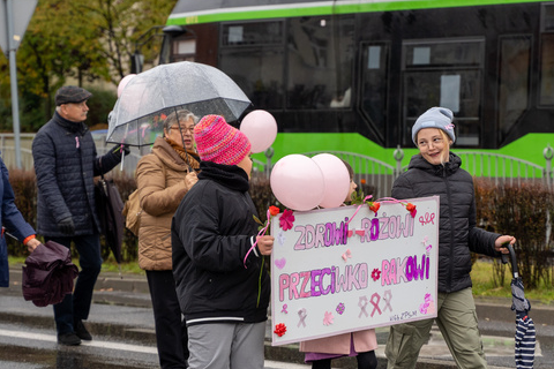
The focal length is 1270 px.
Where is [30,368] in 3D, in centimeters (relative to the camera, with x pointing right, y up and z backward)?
(-170, -128, -893)

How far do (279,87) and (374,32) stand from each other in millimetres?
1912

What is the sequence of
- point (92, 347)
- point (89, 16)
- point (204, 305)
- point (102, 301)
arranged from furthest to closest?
point (89, 16)
point (102, 301)
point (92, 347)
point (204, 305)

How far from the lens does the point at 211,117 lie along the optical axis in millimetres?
6039

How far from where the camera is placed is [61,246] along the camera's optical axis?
8.97 m

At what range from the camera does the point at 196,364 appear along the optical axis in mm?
5972

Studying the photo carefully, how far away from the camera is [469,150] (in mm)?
17626

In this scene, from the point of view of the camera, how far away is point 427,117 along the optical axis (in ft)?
21.3

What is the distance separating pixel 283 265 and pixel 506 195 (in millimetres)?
6648

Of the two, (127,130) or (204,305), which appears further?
(127,130)

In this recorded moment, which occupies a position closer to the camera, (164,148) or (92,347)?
(164,148)

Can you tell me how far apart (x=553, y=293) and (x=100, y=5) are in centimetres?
1993

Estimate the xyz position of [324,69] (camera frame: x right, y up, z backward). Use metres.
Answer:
(0.74, 1.77, -19.64)

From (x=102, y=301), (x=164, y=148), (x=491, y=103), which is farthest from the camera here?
(x=491, y=103)

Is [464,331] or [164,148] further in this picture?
[164,148]

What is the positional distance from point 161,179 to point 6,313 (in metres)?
4.60

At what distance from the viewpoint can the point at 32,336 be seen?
34.5 feet

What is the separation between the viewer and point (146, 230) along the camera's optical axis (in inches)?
324

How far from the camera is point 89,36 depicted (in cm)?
3026

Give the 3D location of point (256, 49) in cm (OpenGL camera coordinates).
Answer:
(-32, 216, -2037)

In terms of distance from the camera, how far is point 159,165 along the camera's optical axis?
8.14 meters

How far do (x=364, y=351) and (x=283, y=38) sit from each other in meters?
14.1

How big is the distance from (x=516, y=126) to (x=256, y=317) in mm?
12126
